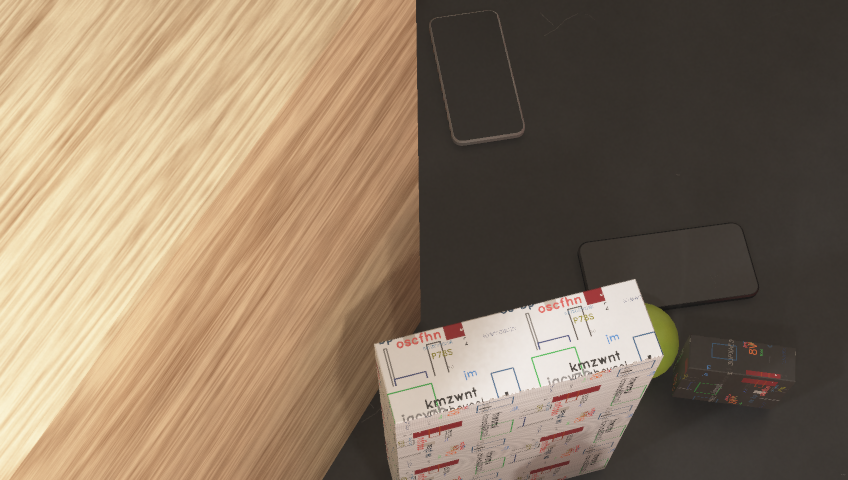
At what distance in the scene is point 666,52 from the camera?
1.22 metres

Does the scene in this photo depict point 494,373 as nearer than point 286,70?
No

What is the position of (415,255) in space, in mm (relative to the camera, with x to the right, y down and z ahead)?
(-7, 12, 953)

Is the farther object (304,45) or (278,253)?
(278,253)

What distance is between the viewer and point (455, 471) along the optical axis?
0.91 m

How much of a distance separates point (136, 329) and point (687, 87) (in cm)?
80.7

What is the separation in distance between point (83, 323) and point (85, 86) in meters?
0.12

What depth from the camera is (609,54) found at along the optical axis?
4.010 ft

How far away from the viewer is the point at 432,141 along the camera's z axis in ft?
3.87

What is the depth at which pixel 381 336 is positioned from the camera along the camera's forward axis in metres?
0.98

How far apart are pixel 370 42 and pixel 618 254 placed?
0.55m

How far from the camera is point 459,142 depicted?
1170 millimetres

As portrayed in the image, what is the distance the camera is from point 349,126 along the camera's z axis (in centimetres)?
65.9

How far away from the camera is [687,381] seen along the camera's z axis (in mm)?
1024

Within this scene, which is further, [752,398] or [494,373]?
[752,398]

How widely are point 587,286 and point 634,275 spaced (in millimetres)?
46

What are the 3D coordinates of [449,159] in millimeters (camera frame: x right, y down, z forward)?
(25, -79, 1170)

